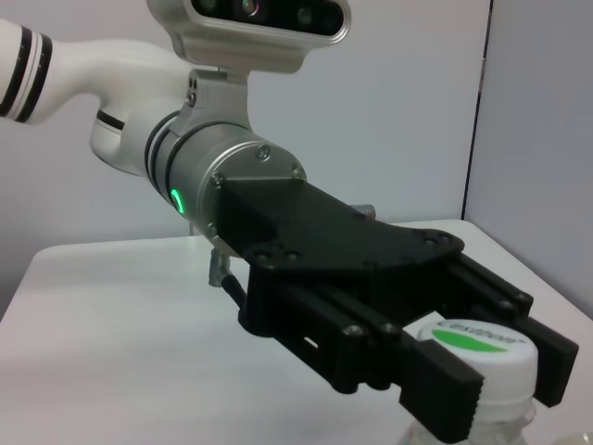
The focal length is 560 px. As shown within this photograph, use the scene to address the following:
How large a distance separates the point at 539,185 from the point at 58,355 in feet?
1.806

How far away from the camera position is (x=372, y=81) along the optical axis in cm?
73.1

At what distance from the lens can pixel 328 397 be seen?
0.472m

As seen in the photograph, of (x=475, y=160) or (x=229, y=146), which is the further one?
(x=475, y=160)

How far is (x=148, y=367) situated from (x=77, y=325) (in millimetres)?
108

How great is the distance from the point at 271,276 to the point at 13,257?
2.215 feet

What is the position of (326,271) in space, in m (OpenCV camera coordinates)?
(0.007, 0.014, 0.170)

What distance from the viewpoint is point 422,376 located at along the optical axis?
0.453 ft

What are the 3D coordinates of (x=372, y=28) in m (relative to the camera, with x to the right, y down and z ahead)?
(0.087, -0.244, 0.702)

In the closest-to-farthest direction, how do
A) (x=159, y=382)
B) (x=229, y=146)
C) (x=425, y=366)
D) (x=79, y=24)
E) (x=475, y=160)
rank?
(x=425, y=366)
(x=229, y=146)
(x=159, y=382)
(x=79, y=24)
(x=475, y=160)

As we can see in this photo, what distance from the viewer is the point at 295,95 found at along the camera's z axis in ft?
2.364

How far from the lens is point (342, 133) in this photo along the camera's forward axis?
2.474ft

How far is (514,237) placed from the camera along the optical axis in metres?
0.727

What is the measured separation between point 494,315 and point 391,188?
0.638 meters

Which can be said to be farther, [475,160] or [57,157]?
[475,160]

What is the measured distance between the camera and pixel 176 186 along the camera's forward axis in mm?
270

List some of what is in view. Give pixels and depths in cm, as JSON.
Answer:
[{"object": "cap", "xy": [474, 341], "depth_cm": 14.4}]

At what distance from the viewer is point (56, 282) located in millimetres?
644
